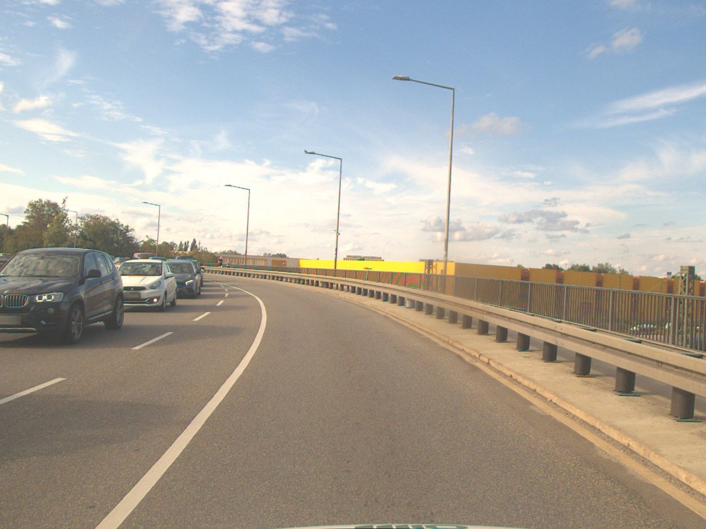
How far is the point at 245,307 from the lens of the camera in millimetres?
23440

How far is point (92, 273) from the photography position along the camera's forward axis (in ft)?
45.3

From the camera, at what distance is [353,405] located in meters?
7.62

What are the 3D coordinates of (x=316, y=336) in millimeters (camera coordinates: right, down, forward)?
(-753, 1414, 14784)

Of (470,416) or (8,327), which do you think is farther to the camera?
(8,327)

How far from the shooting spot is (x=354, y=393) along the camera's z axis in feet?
27.5

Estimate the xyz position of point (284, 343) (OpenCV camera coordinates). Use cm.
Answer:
(-127, 140, 1328)

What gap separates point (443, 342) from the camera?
546 inches

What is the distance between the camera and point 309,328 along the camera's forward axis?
16.3 m

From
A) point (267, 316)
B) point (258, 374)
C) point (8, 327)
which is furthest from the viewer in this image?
point (267, 316)

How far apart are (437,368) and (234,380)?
3081 millimetres

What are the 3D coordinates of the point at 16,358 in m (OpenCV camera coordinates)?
(-5.15, 1.37, 11.05)

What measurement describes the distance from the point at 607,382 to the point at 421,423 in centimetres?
329

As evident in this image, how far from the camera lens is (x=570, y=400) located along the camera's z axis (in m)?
7.70

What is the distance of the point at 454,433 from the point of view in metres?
6.44

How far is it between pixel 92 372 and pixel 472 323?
32.7 feet

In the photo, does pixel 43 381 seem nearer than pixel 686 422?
No

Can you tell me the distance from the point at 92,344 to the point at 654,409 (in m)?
9.66

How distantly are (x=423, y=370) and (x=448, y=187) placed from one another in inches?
792

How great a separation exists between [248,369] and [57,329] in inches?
174

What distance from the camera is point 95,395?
26.2 ft

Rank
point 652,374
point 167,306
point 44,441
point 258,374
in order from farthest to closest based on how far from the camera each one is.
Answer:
point 167,306, point 258,374, point 652,374, point 44,441

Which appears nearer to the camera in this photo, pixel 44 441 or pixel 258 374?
pixel 44 441
